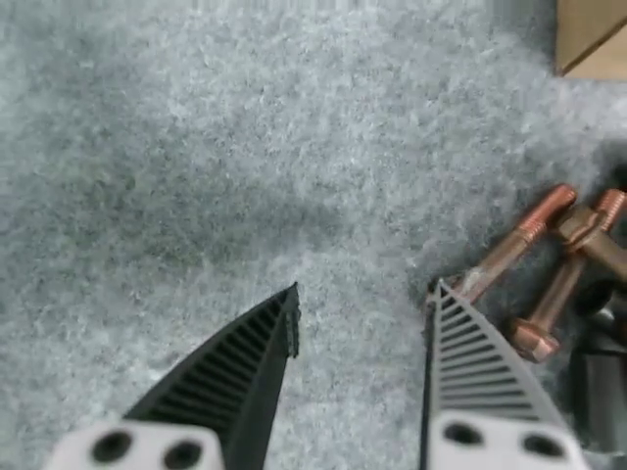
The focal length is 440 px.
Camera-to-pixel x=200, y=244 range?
16.9 cm.
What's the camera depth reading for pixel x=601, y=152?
17.8 cm.
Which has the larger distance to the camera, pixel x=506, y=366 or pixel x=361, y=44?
Pixel x=361, y=44.
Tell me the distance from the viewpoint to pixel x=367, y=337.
16.6 cm.
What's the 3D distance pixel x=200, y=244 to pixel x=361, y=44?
10.4 cm.
